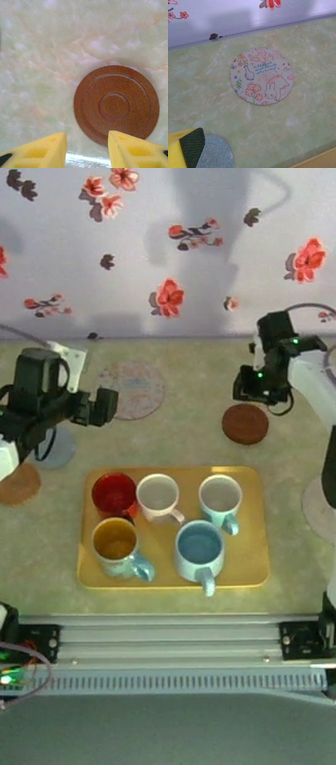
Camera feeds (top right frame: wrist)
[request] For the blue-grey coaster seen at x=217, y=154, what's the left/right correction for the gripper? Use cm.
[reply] Something like 10.7 centimeters to the left.
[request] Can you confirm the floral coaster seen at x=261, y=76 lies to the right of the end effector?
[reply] no
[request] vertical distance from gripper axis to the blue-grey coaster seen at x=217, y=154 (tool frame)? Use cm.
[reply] 18.9 centimeters down.
